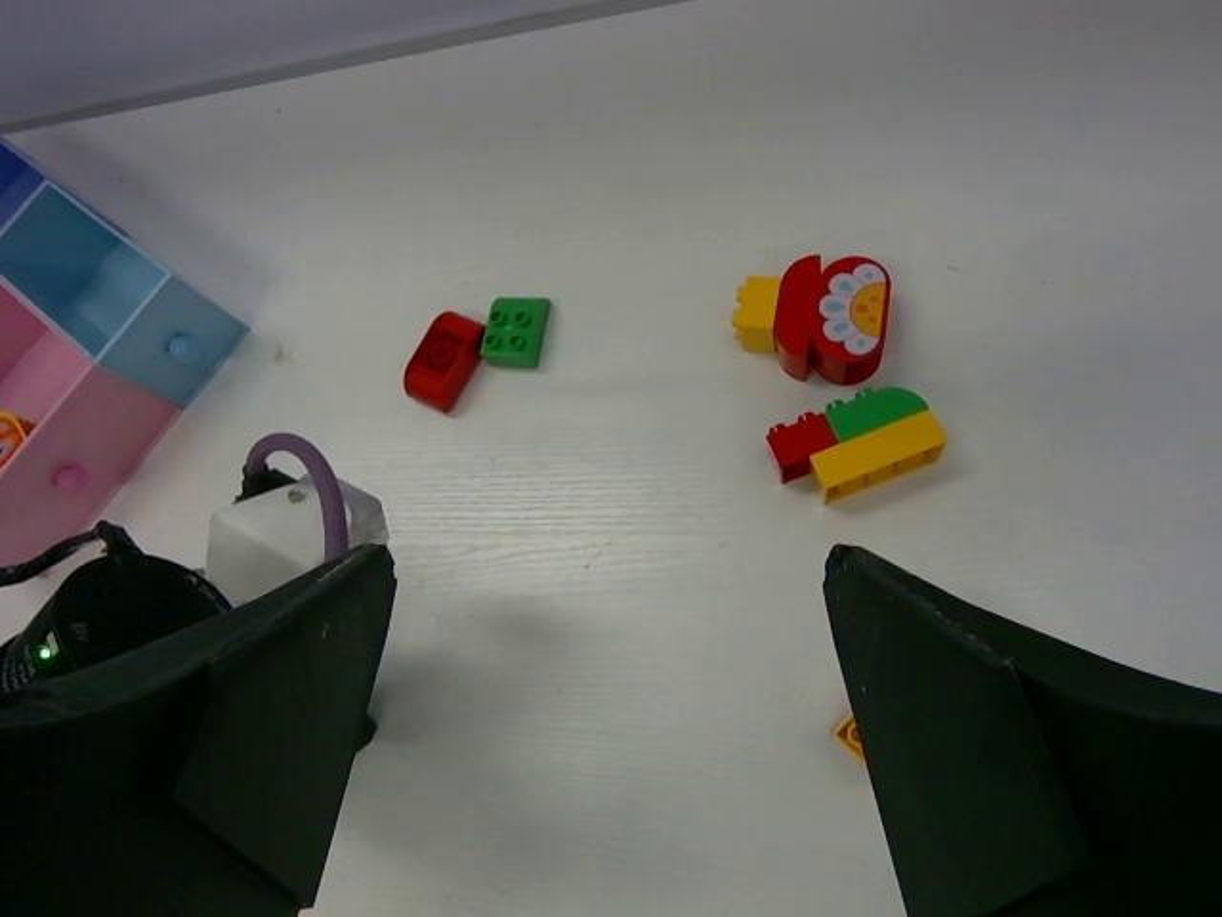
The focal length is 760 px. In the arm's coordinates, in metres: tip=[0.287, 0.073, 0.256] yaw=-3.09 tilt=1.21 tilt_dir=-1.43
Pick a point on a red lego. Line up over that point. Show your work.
Red lego: at (445, 360)
Spot straight below the gripper: (732, 659)
Gap right in the picture ≈ -0.163 m
Gap up in the picture ≈ 0.181 m
Picture right, in the arm's axes = (cos(yaw), sin(yaw)) = (cos(-3.09), sin(-3.09)) = (-0.999, -0.052)
Picture up, in the arm's axes = (-sin(yaw), cos(yaw)) = (0.052, -0.999)
Move = gap right · picture right + gap up · picture up = -0.163 · (-0.999, -0.052) + 0.181 · (0.052, -0.999) = (0.172, -0.172) m
Goal = tip + move = (0.287, 0.073) + (0.172, -0.172) = (0.459, -0.099) m
Distance to move = √(0.172² + (-0.172)²) = 0.243 m
Already lined up (within 0.02 m)? 0.243 ≥ 0.02, so no
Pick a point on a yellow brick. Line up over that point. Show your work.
Yellow brick: at (757, 314)
Spot straight below the gripper: (732, 659)
Gap right in the picture ≈ 0.026 m
Gap up in the picture ≈ 0.180 m
Picture right, in the arm's axes = (cos(yaw), sin(yaw)) = (cos(-3.09), sin(-3.09)) = (-0.999, -0.052)
Picture up, in the arm's axes = (-sin(yaw), cos(yaw)) = (0.052, -0.999)
Move = gap right · picture right + gap up · picture up = 0.026 · (-0.999, -0.052) + 0.180 · (0.052, -0.999) = (-0.017, -0.181) m
Goal = tip + move = (0.287, 0.073) + (-0.017, -0.181) = (0.270, -0.108) m
Distance to move = √((-0.017)² + (-0.181)²) = 0.182 m
Already lined up (within 0.02 m)? 0.182 ≥ 0.02, so no
